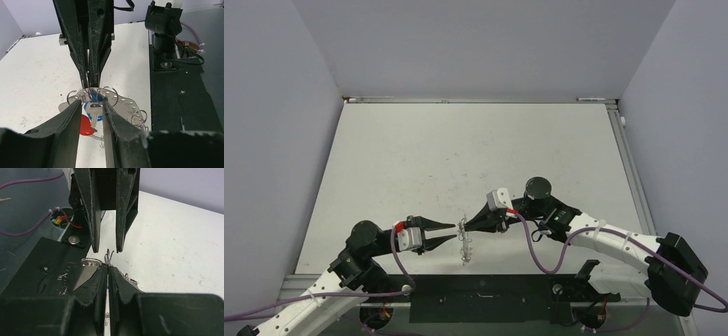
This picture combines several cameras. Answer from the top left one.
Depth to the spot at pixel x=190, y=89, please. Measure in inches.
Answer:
Approximately 15.6 in
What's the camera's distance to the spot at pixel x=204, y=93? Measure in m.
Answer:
Approximately 0.379 m
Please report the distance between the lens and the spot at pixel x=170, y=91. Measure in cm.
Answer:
Approximately 40.2 cm
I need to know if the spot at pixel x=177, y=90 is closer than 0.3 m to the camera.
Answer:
No
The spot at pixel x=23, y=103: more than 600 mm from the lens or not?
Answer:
No
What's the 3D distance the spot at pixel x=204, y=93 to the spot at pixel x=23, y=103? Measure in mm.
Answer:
Approximately 518 mm
